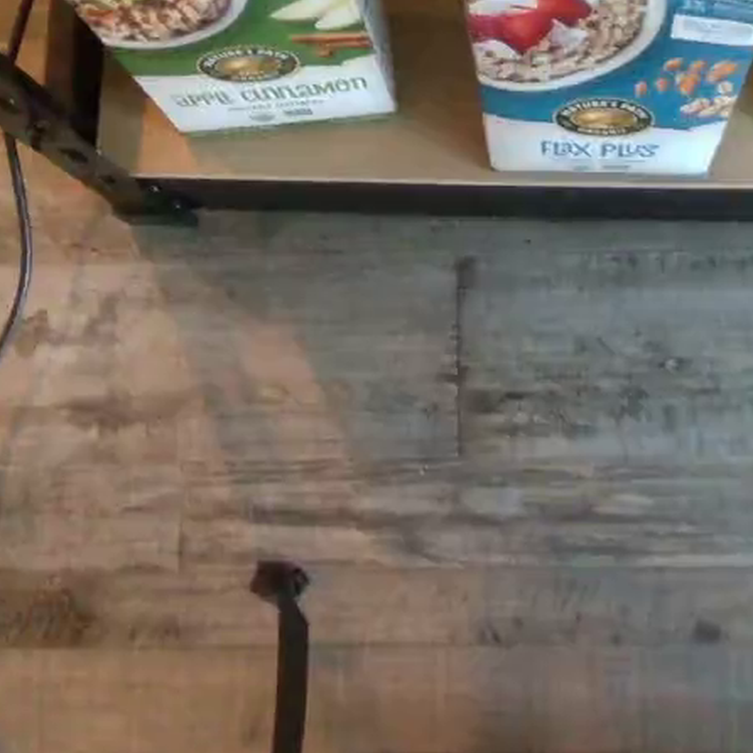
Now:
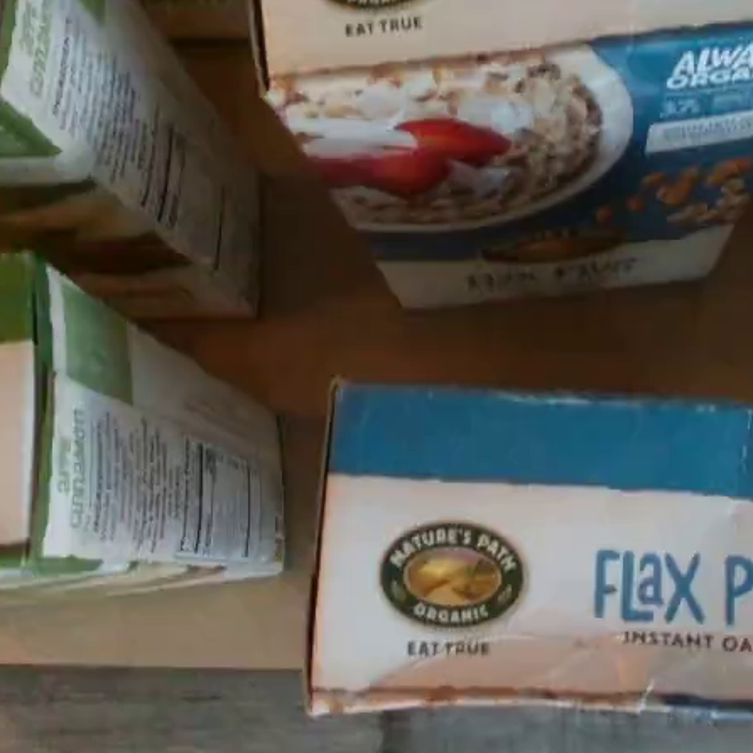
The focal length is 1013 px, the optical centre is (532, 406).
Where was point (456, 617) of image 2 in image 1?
out of view
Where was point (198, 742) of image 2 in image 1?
[327, 281]
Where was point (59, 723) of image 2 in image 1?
[228, 269]
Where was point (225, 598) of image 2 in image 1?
[357, 132]
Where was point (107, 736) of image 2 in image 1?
[262, 278]
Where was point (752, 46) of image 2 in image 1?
out of view
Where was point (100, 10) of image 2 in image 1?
out of view
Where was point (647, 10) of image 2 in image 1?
out of view
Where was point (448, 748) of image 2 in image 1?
[503, 284]
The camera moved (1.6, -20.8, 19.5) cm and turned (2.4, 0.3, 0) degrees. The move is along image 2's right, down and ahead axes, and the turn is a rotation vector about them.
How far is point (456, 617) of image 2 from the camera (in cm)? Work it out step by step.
In image 1: out of view, so can't triangulate
Depth by eye ≈ 20.4 cm
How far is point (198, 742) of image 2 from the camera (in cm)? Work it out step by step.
In image 1: (327, 281)
Lens distortion: small
Corrected for the turn = (327, 281) rotated by (-2.4, -0.3, 0) degrees = (322, 324)
Shift in y = 324 - 742 = -418 px
Pixels from centre = 324 - 406 = -82 px
Depth = (focal length × move down - pixels from centre × move ahead) / shift = (1013 × (-20.8) - (-82) × 19.5) / (-418) = (-21070.4 - (-1599)) / (-418) = -19471.4 / (-418) = 46.6 cm
